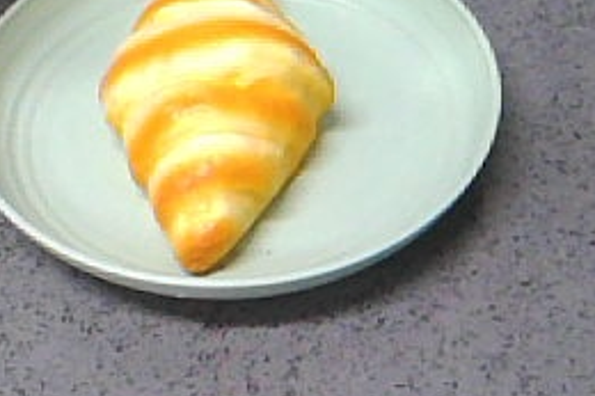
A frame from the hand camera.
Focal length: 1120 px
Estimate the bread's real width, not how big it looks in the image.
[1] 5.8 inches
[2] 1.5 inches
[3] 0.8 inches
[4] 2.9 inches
[4] 2.9 inches

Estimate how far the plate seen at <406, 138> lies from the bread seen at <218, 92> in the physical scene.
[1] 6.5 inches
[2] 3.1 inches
[2] 3.1 inches

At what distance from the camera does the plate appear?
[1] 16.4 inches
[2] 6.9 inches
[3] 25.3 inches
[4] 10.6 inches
[1] 16.4 inches

